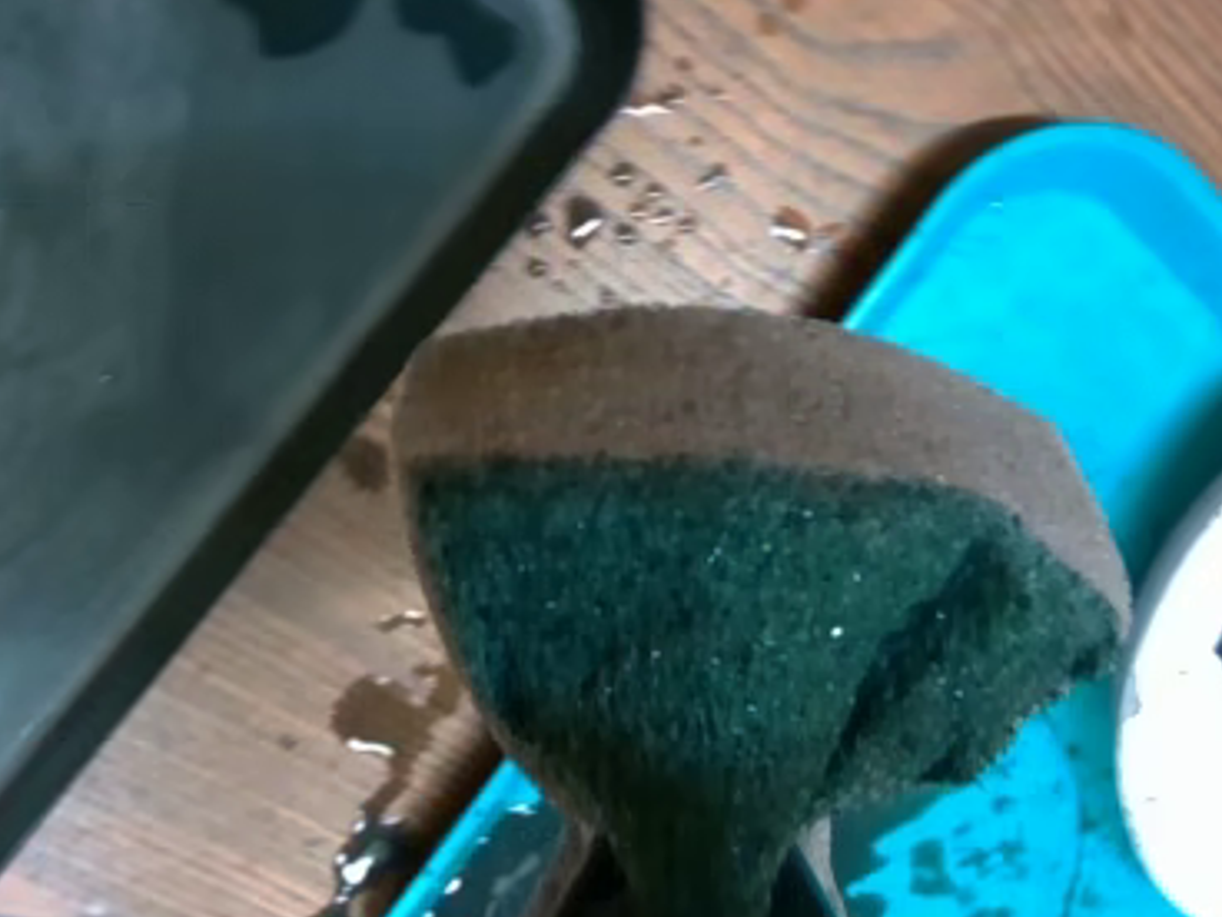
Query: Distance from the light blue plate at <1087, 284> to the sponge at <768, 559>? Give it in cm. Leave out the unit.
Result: 23.1
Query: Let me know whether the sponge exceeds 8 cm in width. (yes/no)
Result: no
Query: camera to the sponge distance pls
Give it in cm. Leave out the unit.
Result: 6.9
